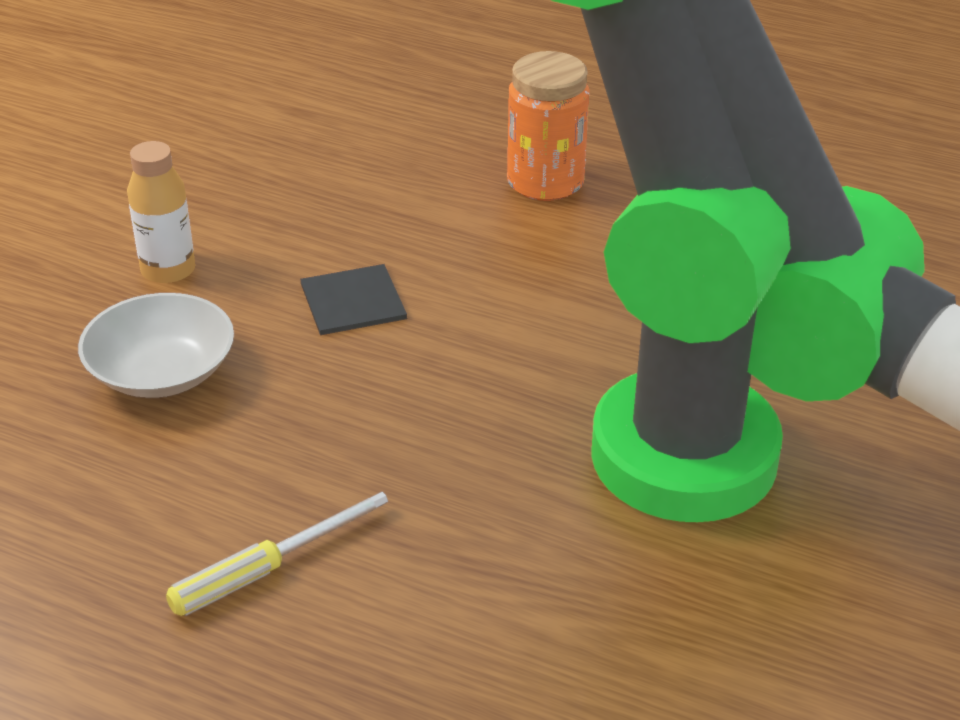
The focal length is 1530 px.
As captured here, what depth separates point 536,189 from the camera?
50.78 inches

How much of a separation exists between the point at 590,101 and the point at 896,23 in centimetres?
35.7

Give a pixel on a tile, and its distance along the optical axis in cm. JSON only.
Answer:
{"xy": [353, 299], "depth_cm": 118.7}

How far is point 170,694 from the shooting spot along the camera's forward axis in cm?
90.0

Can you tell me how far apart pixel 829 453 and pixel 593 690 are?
270 millimetres

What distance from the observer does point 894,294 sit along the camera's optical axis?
93.0 centimetres

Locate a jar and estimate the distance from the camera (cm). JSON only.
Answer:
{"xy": [547, 125], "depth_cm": 124.9}

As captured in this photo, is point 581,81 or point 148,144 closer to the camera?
point 148,144

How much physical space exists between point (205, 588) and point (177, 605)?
0.78 inches

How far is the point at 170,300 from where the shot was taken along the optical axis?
1148mm

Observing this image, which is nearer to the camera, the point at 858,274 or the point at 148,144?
the point at 858,274

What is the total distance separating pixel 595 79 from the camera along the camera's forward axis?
4.802 ft

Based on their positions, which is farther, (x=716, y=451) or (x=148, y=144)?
(x=148, y=144)

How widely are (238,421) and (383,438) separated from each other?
105mm

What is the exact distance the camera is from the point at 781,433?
1.031 metres

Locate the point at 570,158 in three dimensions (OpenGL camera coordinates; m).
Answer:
(0.075, 0.168, -1.275)

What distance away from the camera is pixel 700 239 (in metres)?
0.876

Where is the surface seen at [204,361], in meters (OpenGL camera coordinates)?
(-0.203, -0.001, -1.127)

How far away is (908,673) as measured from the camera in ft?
3.001
